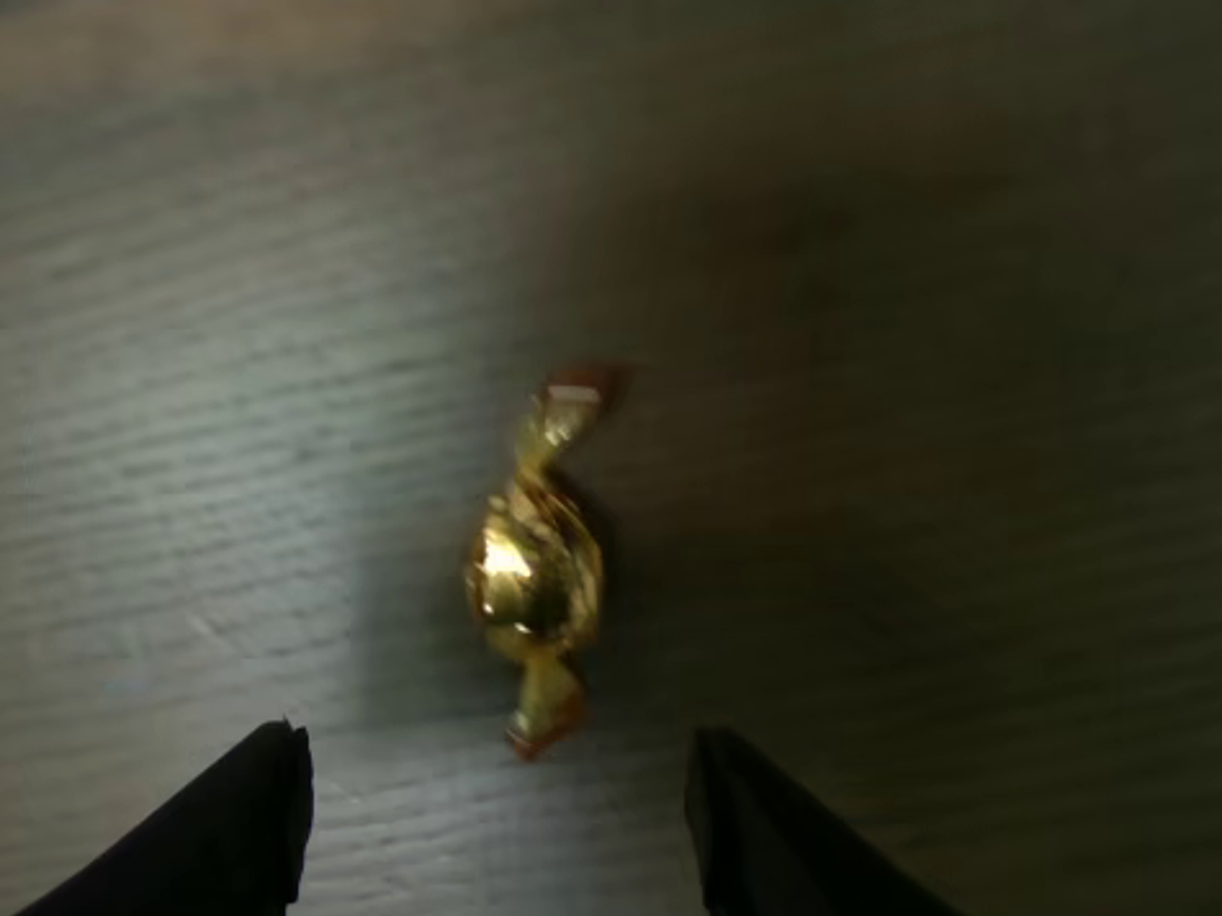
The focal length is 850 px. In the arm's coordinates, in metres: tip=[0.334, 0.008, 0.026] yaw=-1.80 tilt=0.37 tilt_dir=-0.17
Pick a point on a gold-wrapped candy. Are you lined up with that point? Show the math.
Gold-wrapped candy: at (533, 575)
Going straight down, the gripper lands at: (519, 643)
Offset right in the image ≈ 0.001 m
Offset up in the image ≈ 0.012 m
Image right, in the arm's axes = (cos(yaw), sin(yaw)) = (cos(-1.80), sin(-1.80)) = (-0.227, -0.974)
Image up, in the arm's axes = (-sin(yaw), cos(yaw)) = (0.974, -0.227)
Move = offset right · image right + offset up · image up = 0.001 · (-0.227, -0.974) + 0.012 · (0.974, -0.227) = (0.011, -0.004) m
Target = tip + move = (0.334, 0.008) + (0.011, -0.004) = (0.345, 0.004) m
Length of the move = √(0.011² + (-0.004)²) = 0.012 m
Lined up (within 0.02 m)? 0.012 < 0.02, so yes
